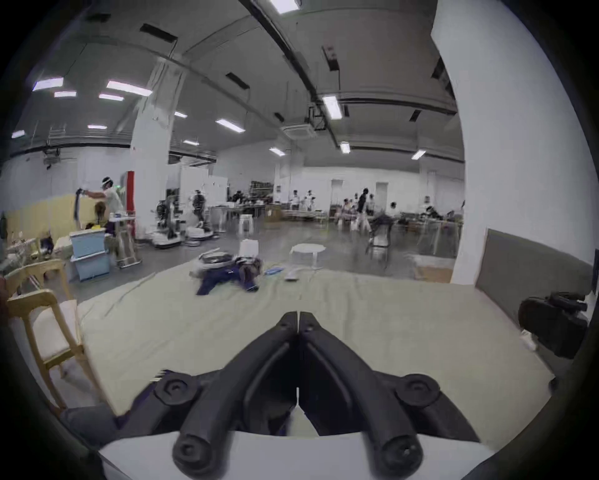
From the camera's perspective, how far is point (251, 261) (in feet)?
3.214

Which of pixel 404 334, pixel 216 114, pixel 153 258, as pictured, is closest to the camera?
pixel 404 334

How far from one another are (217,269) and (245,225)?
13.559ft

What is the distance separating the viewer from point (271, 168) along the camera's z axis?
8.449m

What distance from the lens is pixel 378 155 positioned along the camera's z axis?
7.052 m

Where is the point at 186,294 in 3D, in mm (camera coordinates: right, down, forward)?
(-511, 244, 673)

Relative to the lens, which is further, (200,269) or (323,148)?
(323,148)

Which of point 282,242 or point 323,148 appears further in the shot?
point 323,148

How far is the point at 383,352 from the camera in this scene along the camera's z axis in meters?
0.422

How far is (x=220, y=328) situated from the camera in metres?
0.504

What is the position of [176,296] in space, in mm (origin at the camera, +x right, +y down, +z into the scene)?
(-555, 249, 647)

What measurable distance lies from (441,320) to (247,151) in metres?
10.281

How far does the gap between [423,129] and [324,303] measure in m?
9.918

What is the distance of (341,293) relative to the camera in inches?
30.94

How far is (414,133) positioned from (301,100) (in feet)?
19.229

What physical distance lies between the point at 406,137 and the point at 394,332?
33.825 ft

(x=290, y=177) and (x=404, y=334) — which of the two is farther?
(x=290, y=177)

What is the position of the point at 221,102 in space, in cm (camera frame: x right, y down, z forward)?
(-320.1, -560.4, 531.6)

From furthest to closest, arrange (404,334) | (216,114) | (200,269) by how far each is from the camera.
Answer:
(216,114) > (200,269) > (404,334)

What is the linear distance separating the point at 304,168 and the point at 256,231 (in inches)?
176.40

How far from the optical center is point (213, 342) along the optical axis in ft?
1.428

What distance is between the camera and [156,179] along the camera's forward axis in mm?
3085

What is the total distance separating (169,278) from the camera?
0.803m
